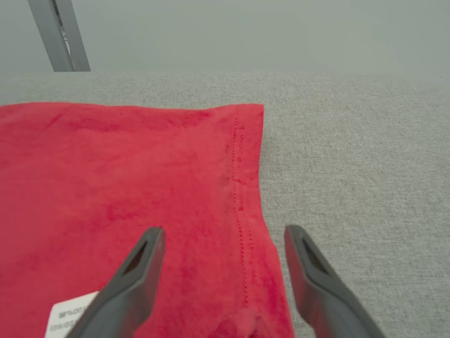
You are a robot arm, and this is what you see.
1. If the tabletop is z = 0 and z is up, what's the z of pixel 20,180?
0.0 cm.
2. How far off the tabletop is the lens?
12.1 cm.
